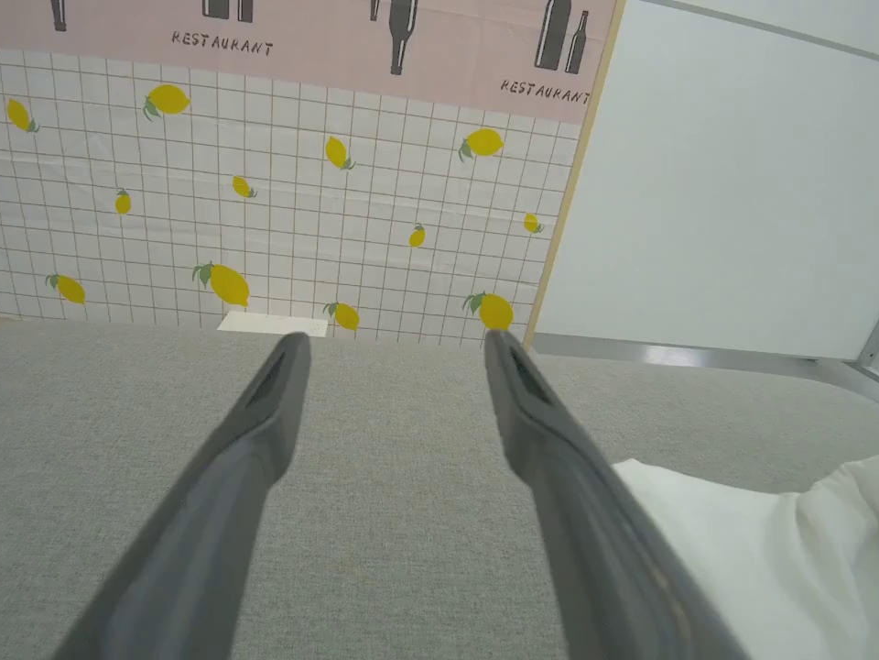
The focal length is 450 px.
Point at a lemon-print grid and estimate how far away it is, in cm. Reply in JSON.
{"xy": [311, 239], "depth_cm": 94.1}
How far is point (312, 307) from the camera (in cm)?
101.0
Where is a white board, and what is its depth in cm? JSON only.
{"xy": [779, 148], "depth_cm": 102.6}
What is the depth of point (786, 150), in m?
1.031
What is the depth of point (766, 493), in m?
0.317
